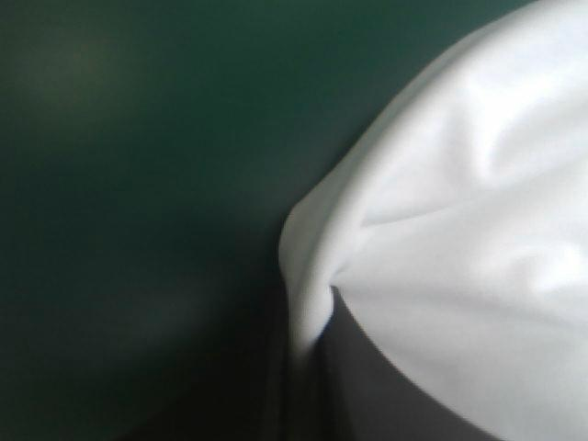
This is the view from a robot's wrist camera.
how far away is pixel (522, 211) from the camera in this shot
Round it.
Roughly 0.14 meters.
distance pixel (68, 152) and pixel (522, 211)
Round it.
0.13 meters
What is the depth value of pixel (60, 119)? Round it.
Looks like 0.12 meters.
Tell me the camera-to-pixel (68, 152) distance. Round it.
I'd estimate 0.12 meters.
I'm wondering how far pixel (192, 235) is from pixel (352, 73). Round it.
About 0.07 meters, straight-line.
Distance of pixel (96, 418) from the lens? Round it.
0.12 meters.
